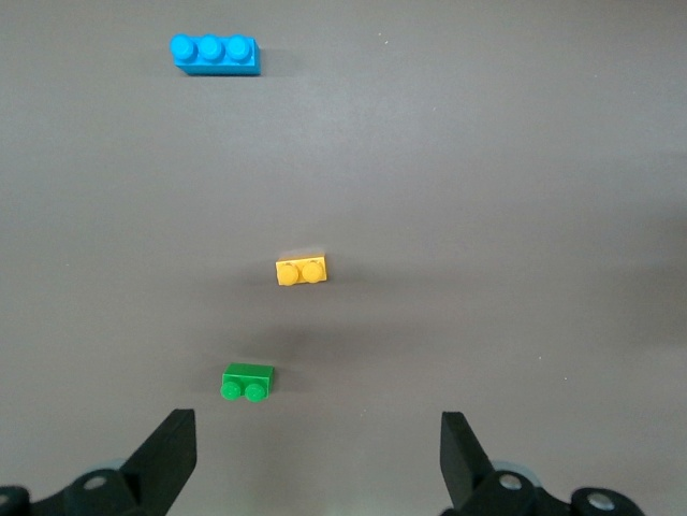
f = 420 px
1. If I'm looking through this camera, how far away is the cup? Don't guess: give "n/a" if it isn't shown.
n/a
2. Find the yellow block and give the pixel. Don't guess: give "n/a" if it isn't shown.
<301, 271>
